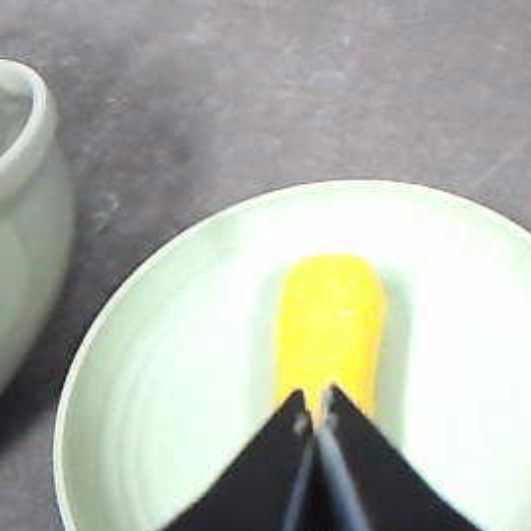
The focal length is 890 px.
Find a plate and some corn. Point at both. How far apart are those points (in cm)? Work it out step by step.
Plate: pixel (502, 363), depth ≈ 33.8 cm
Corn: pixel (325, 321), depth ≈ 31.8 cm
Difference across the image ≈ 6.9 cm
Depth difference = 33.8 - 31.8 = 2.0 cm
Straight-line distance = √(difference across the image² + depth difference²) = √(6.9² + 2.0²) = 7.2 cm
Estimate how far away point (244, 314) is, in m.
0.37
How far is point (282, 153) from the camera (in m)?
0.44
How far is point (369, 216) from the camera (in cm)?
37.9
